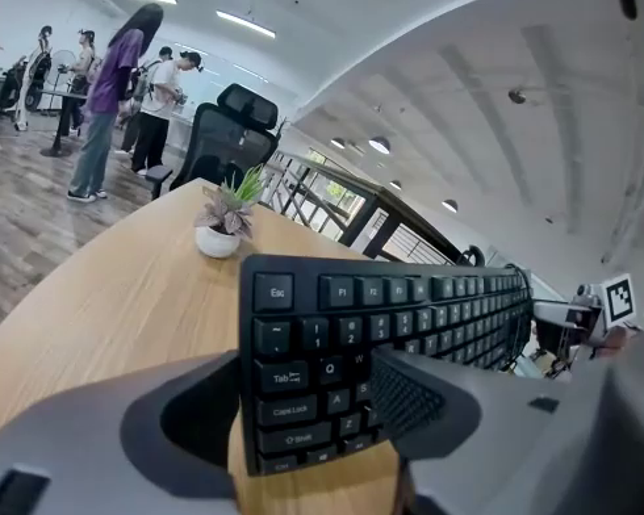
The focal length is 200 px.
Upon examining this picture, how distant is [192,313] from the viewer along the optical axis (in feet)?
0.531

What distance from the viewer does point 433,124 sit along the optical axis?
389.4 cm

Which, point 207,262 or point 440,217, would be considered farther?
point 440,217

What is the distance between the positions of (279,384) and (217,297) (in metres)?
0.141

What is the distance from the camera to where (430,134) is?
14.221ft

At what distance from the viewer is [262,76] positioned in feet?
11.689

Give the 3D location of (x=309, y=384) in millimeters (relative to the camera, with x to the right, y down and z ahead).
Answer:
(-6, 70, 98)

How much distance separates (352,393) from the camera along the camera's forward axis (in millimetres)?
105

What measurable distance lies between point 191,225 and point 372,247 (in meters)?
0.770

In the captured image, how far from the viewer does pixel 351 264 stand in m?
0.112

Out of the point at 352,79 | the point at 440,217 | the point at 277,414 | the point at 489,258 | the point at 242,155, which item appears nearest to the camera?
the point at 277,414

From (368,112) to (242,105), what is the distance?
548.9cm

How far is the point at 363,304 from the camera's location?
11.1 cm

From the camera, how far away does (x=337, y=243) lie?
0.694 m

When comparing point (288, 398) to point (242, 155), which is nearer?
point (288, 398)

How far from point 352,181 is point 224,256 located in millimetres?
836

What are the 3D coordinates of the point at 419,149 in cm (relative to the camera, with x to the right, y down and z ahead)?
(303.7, -328.5, 531.4)
